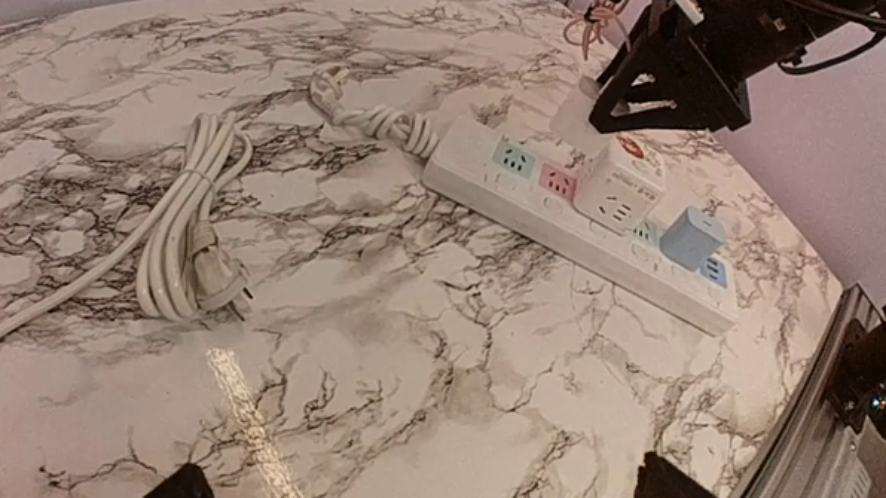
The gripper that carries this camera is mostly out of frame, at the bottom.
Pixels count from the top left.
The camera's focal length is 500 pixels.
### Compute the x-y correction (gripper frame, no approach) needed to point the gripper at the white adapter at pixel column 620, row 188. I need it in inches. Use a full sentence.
The sideways and vertical offset from the gripper's axis to the white adapter at pixel column 620, row 188 is 5.9 inches to the right and 1.1 inches down.

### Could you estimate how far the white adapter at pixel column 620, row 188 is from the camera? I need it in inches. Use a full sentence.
From the viewpoint of this photo, the white adapter at pixel column 620, row 188 is 14.1 inches away.

